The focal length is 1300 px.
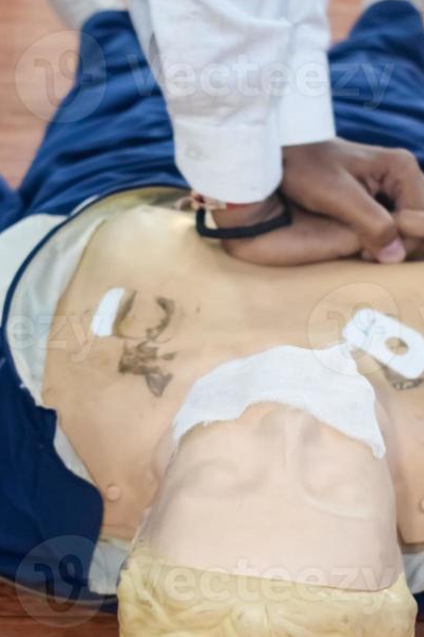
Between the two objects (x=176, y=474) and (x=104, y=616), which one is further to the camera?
(x=104, y=616)

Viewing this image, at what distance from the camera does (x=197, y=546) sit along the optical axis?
1.01 m

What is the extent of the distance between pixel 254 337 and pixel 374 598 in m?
0.37

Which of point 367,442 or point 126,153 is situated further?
point 126,153

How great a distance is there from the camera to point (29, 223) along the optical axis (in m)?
1.55

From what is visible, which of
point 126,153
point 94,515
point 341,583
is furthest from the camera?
point 126,153

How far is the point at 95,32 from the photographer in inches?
79.1

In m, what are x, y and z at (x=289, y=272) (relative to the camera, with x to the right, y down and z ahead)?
(0.08, -0.05, 1.38)

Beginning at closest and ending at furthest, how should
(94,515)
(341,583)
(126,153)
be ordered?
(341,583), (94,515), (126,153)

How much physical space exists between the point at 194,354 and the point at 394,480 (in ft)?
0.78

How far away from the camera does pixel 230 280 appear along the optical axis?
1.37 metres

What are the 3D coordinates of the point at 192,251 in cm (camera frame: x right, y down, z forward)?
(-2, -7, 140)

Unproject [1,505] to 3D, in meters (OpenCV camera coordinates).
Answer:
(-0.22, 0.20, 1.39)

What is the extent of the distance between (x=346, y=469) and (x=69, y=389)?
0.41 meters

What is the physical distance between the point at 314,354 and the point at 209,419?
0.11 meters

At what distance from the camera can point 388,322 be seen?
1341 millimetres

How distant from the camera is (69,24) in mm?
2123

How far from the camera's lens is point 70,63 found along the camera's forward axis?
2382mm

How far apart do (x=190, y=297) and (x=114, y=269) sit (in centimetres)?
10

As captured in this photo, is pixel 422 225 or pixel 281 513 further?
pixel 422 225

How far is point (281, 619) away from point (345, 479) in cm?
12

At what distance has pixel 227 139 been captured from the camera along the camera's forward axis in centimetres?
125

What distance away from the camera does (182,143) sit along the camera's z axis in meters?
1.28
